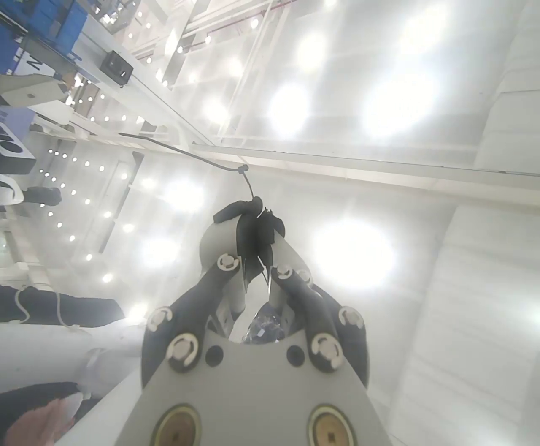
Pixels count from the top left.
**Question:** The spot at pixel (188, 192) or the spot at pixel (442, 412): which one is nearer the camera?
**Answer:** The spot at pixel (442, 412)

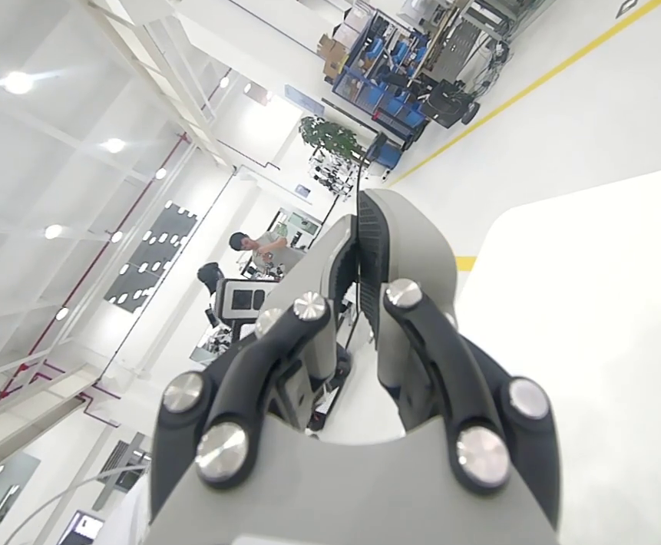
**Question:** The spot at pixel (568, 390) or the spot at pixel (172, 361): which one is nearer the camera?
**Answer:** The spot at pixel (568, 390)

